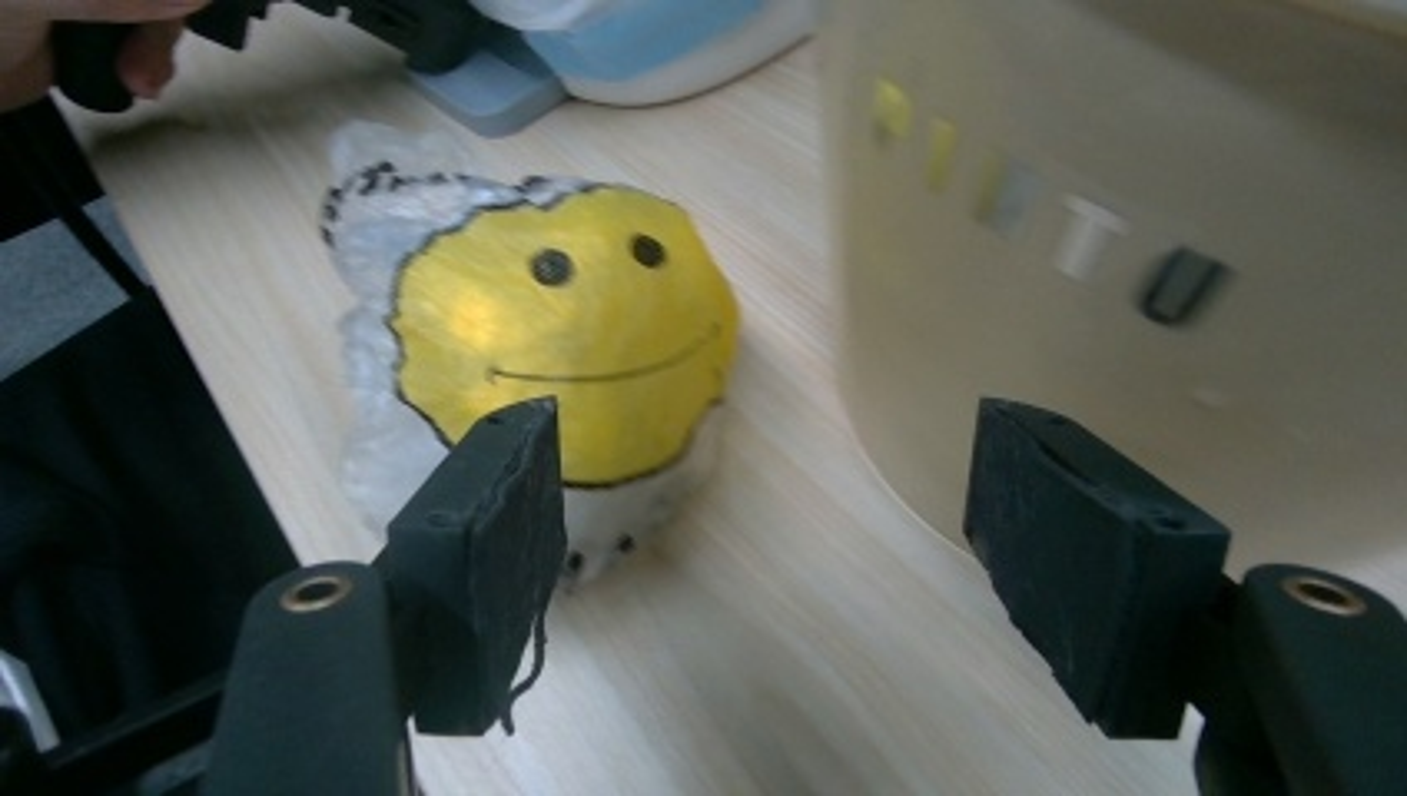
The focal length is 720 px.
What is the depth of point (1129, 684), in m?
0.07
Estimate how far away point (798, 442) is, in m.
0.18
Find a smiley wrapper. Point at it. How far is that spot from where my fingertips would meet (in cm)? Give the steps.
Where the fingertips would meet: at (759, 439), depth ≈ 11.2 cm
Smiley wrapper: at (539, 290), depth ≈ 13.7 cm
Forward = object depth − fingertip depth = 13.7 − 11.2 = 2.5 cm
Right of the fingertips ≈ -4.0 cm
Down from the fingertips ≈ -2.7 cm
Total distance = √(forward² + right² + down²) = √(2.5² + (-4.0)² + (-2.7)²) = 5.4 cm
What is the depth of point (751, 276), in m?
0.21
